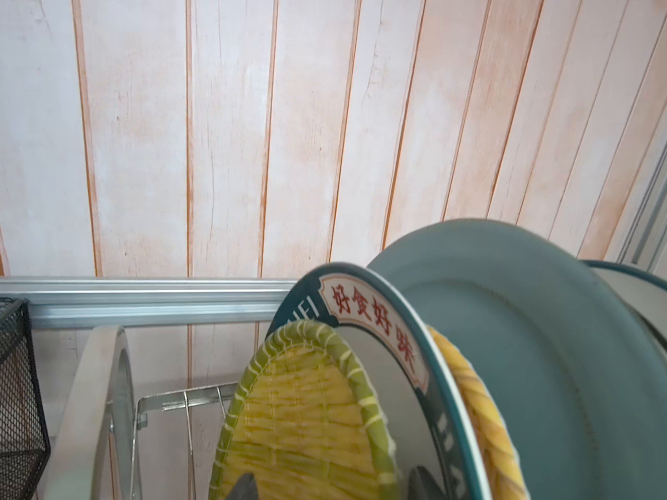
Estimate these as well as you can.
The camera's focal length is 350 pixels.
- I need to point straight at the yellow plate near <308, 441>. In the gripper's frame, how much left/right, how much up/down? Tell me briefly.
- Go 1.0 cm to the left and 2.6 cm down.
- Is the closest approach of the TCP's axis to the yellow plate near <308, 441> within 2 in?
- yes
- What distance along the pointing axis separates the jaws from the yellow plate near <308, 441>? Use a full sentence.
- The fingertips would come level with the yellow plate near <308, 441> after a forward move of 3.5 cm.
